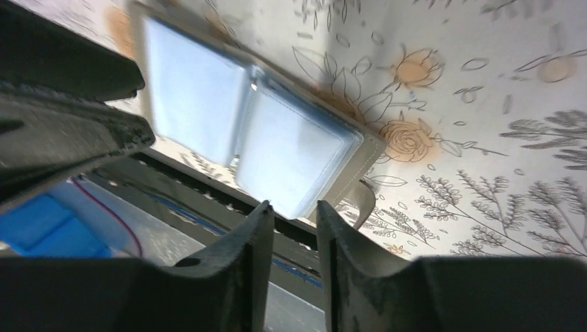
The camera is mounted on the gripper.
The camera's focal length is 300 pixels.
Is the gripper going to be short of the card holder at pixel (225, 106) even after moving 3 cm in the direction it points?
yes
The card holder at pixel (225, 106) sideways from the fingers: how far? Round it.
4 cm left
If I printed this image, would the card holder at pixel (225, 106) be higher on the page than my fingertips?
yes
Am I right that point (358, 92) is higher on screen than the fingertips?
yes
